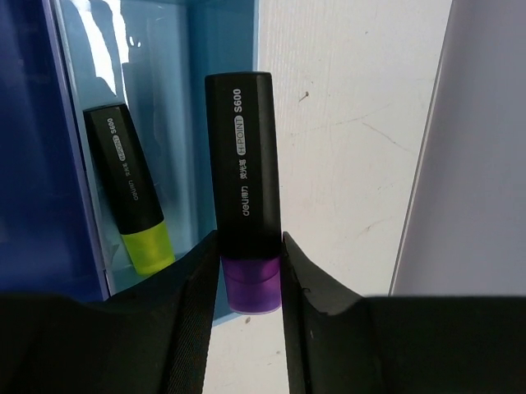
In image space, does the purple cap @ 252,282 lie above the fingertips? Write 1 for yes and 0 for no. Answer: 0.
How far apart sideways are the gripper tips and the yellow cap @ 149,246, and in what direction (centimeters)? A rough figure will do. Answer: Left: 6 centimetres.
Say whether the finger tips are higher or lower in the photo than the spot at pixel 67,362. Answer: Higher.
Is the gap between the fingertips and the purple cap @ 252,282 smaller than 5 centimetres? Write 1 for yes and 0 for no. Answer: 1
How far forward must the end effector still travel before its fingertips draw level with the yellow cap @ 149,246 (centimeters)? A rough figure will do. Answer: About 2 centimetres.
